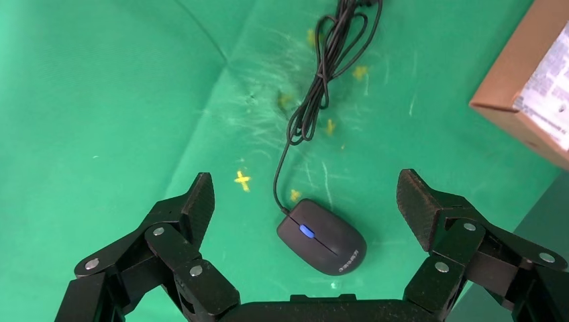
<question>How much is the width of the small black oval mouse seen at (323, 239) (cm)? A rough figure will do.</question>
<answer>6</answer>
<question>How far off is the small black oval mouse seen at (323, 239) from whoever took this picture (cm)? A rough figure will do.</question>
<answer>30</answer>
